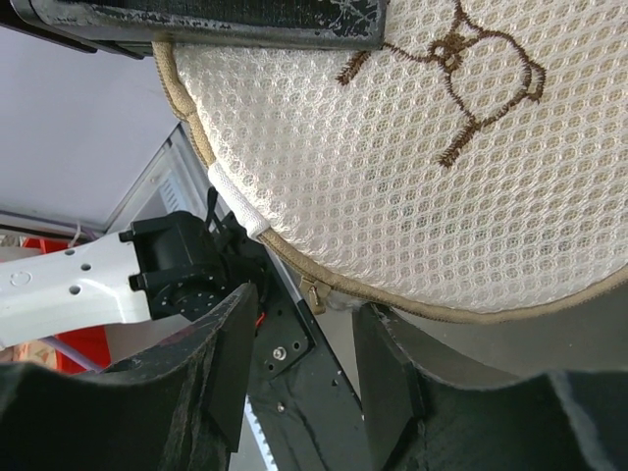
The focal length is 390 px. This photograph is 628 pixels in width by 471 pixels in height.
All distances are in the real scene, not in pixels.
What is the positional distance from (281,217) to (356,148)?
0.030m

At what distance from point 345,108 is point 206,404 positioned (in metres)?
0.085

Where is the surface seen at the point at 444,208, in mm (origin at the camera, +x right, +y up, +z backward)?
(39, 9, -117)

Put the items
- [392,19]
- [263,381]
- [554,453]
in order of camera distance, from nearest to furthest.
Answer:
[554,453] < [392,19] < [263,381]

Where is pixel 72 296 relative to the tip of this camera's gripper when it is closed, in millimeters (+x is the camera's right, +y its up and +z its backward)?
(-176, -23, -135)

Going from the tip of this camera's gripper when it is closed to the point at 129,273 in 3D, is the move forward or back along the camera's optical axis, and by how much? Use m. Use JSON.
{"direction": "forward", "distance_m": 0.152}

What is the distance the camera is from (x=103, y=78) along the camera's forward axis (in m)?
0.495

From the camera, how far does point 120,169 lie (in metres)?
0.608

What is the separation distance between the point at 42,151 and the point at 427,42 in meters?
0.588

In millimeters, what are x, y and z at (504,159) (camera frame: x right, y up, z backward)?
(57, 24, -114)

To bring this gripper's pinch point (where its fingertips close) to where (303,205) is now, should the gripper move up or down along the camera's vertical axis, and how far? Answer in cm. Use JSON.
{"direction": "up", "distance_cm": 3.0}

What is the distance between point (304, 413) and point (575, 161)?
333 millimetres

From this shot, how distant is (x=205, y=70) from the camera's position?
0.351 feet

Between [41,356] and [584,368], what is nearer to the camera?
[584,368]

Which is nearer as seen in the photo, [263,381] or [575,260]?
[575,260]

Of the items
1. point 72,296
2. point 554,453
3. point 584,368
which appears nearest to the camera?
point 554,453

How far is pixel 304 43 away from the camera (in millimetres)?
101

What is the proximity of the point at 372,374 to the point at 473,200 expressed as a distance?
6.1 cm

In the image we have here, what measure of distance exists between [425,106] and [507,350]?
23.8cm

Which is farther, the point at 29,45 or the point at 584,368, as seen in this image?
the point at 29,45

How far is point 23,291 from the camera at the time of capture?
0.892ft

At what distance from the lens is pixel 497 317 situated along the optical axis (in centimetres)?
11.9

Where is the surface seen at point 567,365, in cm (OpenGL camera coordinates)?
(17.4, -8.7, -26.0)

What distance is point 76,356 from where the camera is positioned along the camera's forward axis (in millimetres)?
303

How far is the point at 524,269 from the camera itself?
0.387 feet

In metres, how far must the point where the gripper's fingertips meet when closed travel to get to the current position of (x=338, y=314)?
0.230

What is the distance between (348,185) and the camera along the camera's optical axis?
114 millimetres
